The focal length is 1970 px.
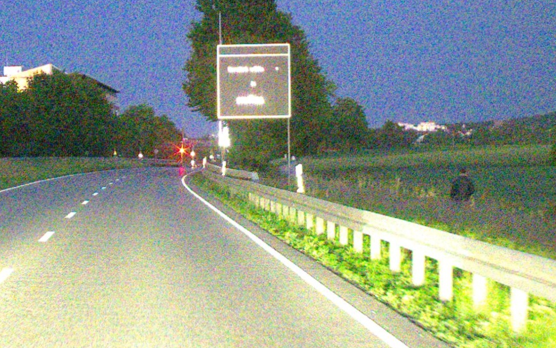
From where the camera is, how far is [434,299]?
2004cm

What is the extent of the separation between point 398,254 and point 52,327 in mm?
10379

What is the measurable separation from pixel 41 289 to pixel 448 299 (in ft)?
14.1

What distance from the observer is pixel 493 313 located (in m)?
18.3

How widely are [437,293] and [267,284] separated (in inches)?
94.7

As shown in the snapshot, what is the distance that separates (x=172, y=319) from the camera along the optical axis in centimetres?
1746

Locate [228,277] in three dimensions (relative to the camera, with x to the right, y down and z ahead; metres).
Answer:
(-0.58, 1.21, 23.12)

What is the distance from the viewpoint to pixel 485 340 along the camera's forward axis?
16335 mm

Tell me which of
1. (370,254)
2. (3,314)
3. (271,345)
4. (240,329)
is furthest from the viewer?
(370,254)

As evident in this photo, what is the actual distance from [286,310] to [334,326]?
169 cm

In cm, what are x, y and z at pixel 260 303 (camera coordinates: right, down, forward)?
(-17, 126, 1933)

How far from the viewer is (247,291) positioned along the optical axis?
20.7 metres

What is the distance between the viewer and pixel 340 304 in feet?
63.5

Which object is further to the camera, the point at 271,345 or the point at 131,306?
the point at 131,306

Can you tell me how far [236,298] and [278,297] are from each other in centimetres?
58

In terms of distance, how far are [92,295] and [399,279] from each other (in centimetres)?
443

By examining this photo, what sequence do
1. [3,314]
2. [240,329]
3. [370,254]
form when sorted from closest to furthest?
[240,329]
[3,314]
[370,254]

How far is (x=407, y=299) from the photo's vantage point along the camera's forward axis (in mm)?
20100

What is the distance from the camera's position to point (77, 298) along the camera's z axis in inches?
769

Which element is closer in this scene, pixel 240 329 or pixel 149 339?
pixel 149 339

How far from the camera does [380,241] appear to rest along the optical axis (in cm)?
2850

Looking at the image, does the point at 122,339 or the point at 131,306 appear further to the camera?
the point at 131,306

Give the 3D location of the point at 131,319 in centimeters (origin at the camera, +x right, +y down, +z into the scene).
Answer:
(-129, 128, 1741)
